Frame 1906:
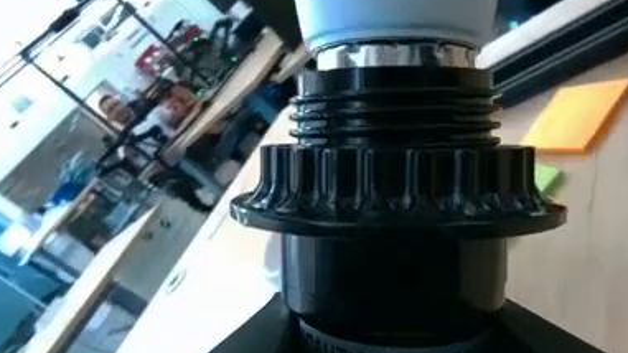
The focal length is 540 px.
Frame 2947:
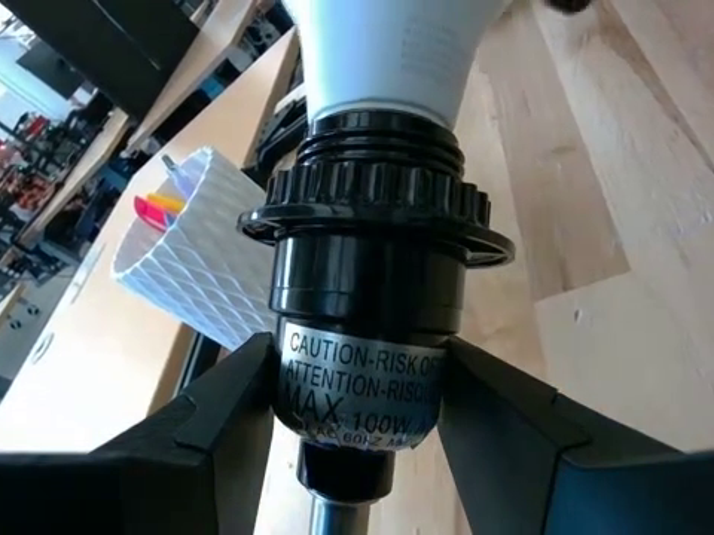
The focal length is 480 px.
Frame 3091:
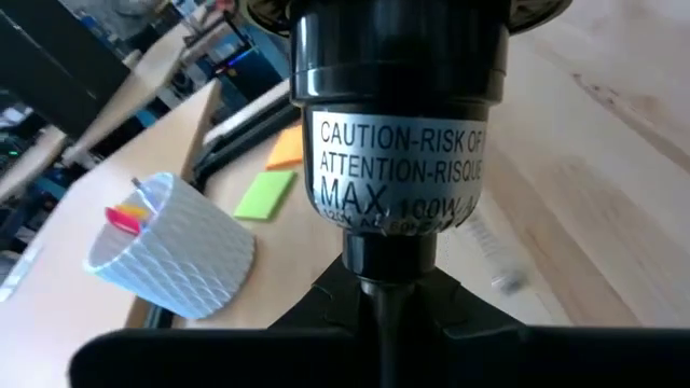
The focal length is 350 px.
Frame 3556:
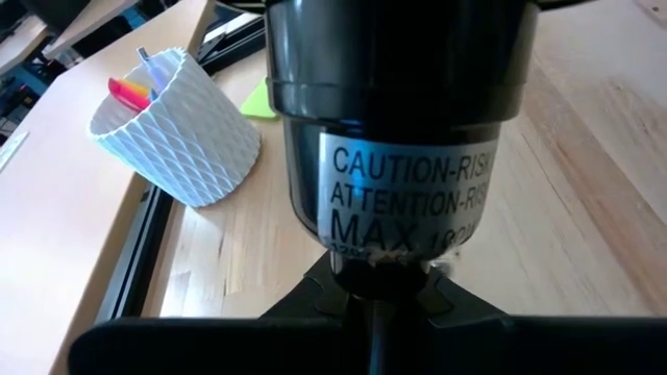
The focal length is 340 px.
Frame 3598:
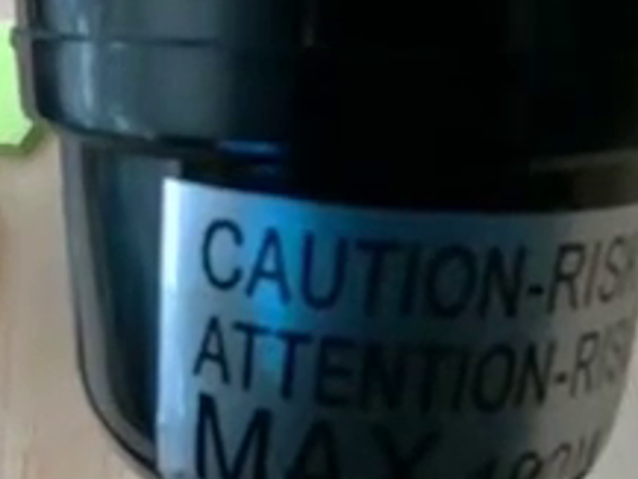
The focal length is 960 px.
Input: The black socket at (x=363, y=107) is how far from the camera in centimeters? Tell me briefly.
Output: 5.9 cm from the camera.
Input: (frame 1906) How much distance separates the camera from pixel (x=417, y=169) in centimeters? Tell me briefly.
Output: Maybe 7.8 cm.
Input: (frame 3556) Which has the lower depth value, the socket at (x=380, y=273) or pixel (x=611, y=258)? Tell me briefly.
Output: The socket at (x=380, y=273) is closest.
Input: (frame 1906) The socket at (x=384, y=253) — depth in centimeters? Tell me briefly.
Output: Roughly 7.7 cm.
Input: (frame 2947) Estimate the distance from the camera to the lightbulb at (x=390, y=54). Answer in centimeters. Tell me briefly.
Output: About 8.6 cm from the camera.
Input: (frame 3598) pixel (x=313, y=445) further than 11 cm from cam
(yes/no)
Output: No.
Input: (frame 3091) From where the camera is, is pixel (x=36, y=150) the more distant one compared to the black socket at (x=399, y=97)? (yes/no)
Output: Yes.
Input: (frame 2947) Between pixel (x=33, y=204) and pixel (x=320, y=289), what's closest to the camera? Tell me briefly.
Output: Pixel (x=320, y=289) is closer to the camera.
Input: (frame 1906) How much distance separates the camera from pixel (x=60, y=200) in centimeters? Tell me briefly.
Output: Estimated at 434.2 cm.
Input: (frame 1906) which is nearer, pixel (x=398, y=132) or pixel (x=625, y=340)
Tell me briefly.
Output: pixel (x=398, y=132)
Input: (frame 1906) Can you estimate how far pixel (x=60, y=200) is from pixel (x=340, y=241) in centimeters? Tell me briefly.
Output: Looks like 471.6 cm.
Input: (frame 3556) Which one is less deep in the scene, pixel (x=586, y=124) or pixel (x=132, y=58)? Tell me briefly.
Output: Pixel (x=586, y=124) is in front.
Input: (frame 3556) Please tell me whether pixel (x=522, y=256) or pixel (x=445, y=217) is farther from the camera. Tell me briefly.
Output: Pixel (x=522, y=256) is the farther one.
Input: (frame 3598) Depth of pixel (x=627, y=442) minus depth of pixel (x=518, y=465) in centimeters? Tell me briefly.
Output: It's 17.0 cm deeper.
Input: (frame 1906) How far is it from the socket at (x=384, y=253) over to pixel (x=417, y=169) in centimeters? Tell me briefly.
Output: 1.3 cm or so.
